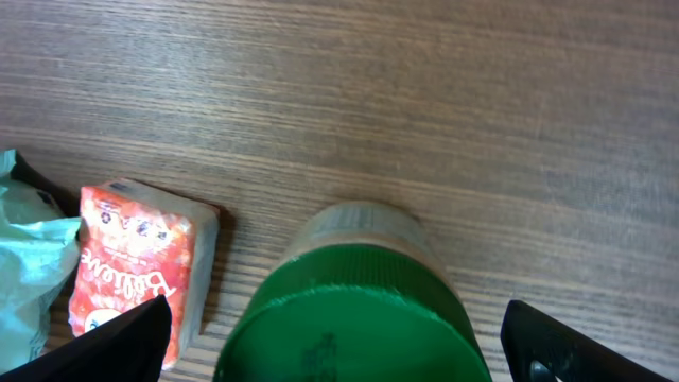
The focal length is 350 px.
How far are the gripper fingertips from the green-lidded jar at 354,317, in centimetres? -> The distance from the fingertips to the green-lidded jar at 354,317 is 2.3 cm.
